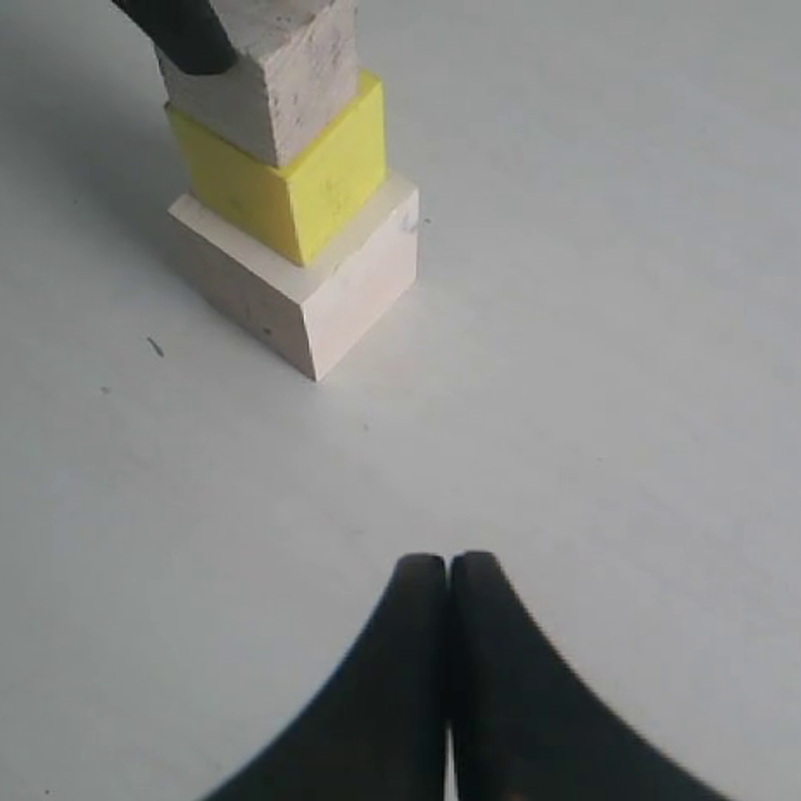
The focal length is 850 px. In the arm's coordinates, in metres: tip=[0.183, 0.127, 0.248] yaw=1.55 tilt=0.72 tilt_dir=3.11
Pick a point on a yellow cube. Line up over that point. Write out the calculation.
Yellow cube: pixel (296, 206)
Spot straight below the gripper: (419, 679)
Offset right in the image ≈ -0.054 m
Offset up in the image ≈ 0.168 m
Image right, in the arm's axes = (cos(yaw), sin(yaw)) = (cos(1.55), sin(1.55)) = (0.021, 1.000)
Image up, in the arm's axes = (-sin(yaw), cos(yaw)) = (-1.000, 0.021)
Move = offset right * image right + offset up * image up = -0.054 * (0.021, 1.000) + 0.168 * (-1.000, 0.021) = (-0.169, -0.050) m
Goal = tip + move = (0.183, 0.127) + (-0.169, -0.050) = (0.014, 0.077) m
Length of the move = sqrt((-0.169)^2 + (-0.050)^2) = 0.176 m
Lined up to begin with (within 0.02 m)? 0.176 >= 0.02, so no
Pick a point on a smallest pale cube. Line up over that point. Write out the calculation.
Smallest pale cube: pixel (311, 311)
Spot straight below the gripper: (419, 679)
Offset right in the image ≈ -0.051 m
Offset up in the image ≈ 0.148 m
Image right, in the arm's axes = (cos(yaw), sin(yaw)) = (cos(1.55), sin(1.55)) = (0.021, 1.000)
Image up, in the arm's axes = (-sin(yaw), cos(yaw)) = (-1.000, 0.021)
Move = offset right * image right + offset up * image up = -0.051 * (0.021, 1.000) + 0.148 * (-1.000, 0.021) = (-0.149, -0.048) m
Goal = tip + move = (0.183, 0.127) + (-0.149, -0.048) = (0.034, 0.079) m
Length of the move = sqrt((-0.149)^2 + (-0.048)^2) = 0.157 m
Lined up to begin with (within 0.02 m)? 0.157 >= 0.02, so no
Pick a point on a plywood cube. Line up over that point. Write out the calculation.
Plywood cube: pixel (292, 78)
Spot straight below the gripper: (419, 679)
Offset right in the image ≈ -0.050 m
Offset up in the image ≈ 0.185 m
Image right, in the arm's axes = (cos(yaw), sin(yaw)) = (cos(1.55), sin(1.55)) = (0.021, 1.000)
Image up, in the arm's axes = (-sin(yaw), cos(yaw)) = (-1.000, 0.021)
Move = offset right * image right + offset up * image up = -0.050 * (0.021, 1.000) + 0.185 * (-1.000, 0.021) = (-0.186, -0.046) m
Goal = tip + move = (0.183, 0.127) + (-0.186, -0.046) = (-0.003, 0.081) m
Length of the move = sqrt((-0.186)^2 + (-0.046)^2) = 0.192 m
Lined up to begin with (within 0.02 m)? 0.192 >= 0.02, so no
